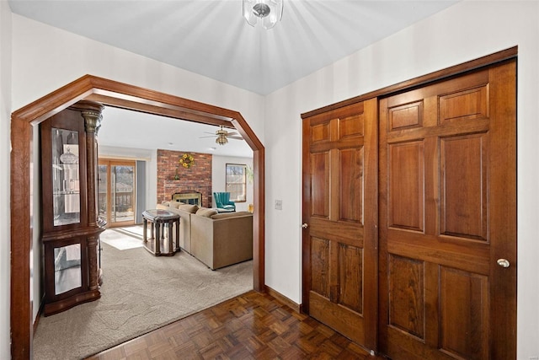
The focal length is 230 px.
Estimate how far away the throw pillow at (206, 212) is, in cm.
379.7
